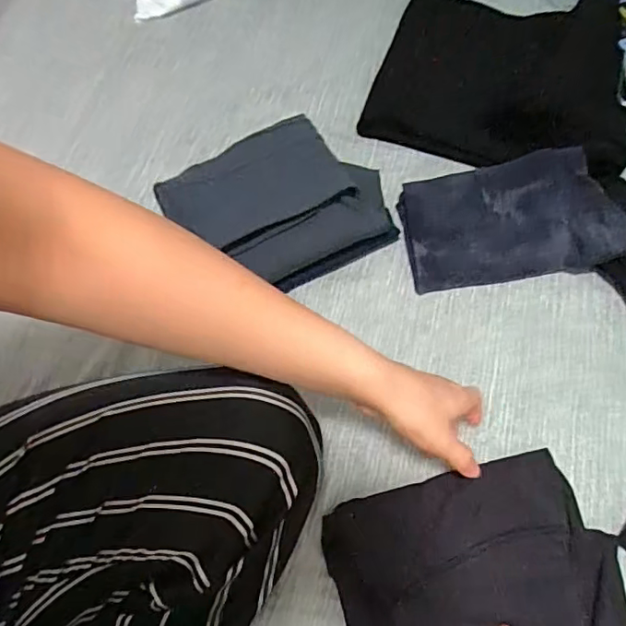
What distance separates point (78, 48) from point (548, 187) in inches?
25.06

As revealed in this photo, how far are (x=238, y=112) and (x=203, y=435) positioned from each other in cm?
46.7

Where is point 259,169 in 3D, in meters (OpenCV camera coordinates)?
(-0.051, -0.142, 0.565)

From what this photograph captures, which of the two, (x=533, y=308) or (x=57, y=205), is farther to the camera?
(x=533, y=308)

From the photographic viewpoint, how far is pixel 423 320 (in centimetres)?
55.3

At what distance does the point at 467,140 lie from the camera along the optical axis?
0.640 m

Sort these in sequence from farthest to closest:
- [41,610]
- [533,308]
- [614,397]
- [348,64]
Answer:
1. [348,64]
2. [533,308]
3. [614,397]
4. [41,610]

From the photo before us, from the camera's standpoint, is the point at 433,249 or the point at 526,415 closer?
the point at 526,415

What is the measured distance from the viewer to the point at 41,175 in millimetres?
288

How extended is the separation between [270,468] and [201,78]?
55.8cm

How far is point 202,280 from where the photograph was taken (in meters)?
0.321

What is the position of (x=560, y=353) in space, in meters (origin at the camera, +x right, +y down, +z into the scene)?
(0.246, 0.041, 0.516)

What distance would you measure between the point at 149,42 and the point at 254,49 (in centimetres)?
15.1

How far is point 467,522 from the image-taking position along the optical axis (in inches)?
16.86

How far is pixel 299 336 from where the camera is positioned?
0.340 m

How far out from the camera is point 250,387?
0.385 metres

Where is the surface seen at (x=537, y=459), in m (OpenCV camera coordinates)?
(0.202, 0.132, 0.461)

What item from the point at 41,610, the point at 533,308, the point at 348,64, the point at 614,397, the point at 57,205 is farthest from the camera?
the point at 348,64

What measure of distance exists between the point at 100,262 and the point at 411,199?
383 millimetres

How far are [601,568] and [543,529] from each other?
0.054 m

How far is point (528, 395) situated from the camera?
501 mm

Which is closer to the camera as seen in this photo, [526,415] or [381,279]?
[526,415]

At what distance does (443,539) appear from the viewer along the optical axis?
1.387 ft
